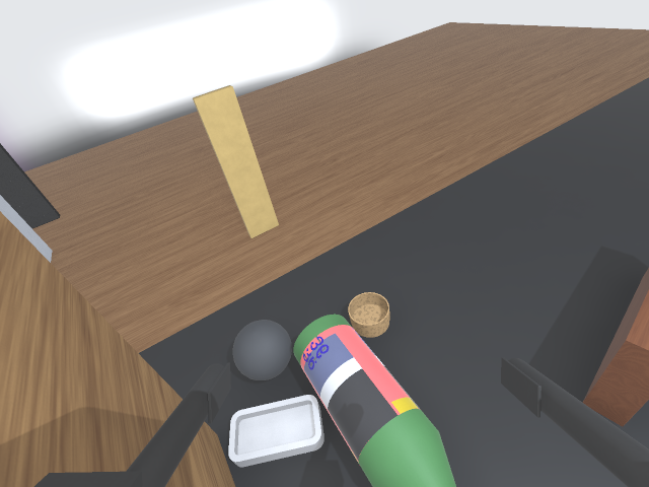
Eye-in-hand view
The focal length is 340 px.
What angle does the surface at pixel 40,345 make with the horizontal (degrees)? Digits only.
90
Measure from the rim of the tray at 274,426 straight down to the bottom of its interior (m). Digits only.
0.008
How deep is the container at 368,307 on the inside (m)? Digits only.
0.018
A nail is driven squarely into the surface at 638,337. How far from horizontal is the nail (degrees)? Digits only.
90
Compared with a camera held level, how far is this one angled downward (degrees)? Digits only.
40
